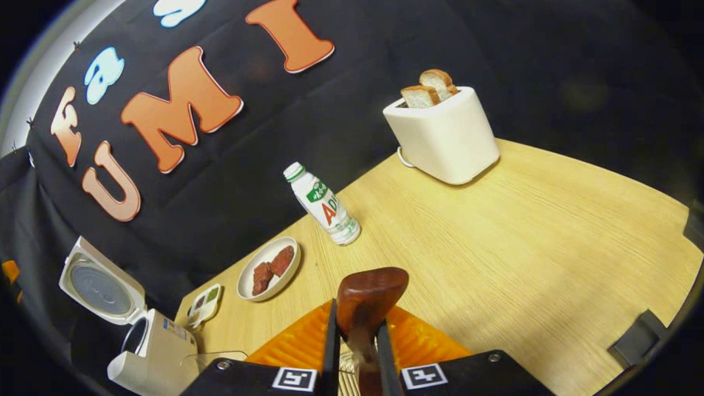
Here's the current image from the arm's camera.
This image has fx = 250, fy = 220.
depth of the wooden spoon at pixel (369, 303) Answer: 9.5 centimeters
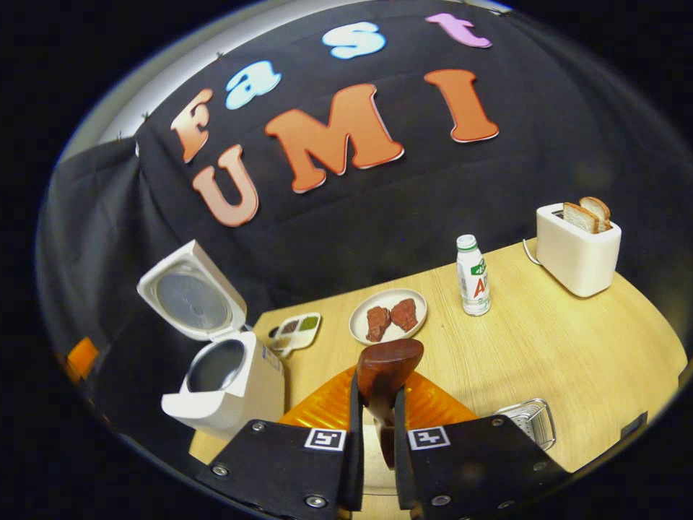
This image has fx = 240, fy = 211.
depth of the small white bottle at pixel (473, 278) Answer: 40.3 centimeters
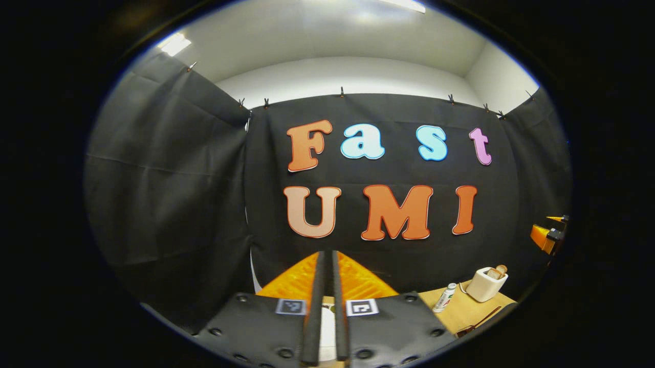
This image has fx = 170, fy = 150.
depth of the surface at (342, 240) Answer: 81.4 centimeters
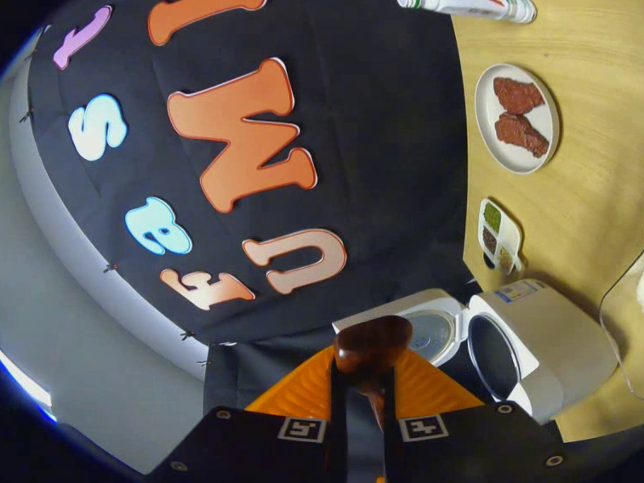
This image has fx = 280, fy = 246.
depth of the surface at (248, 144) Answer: 62.0 centimeters
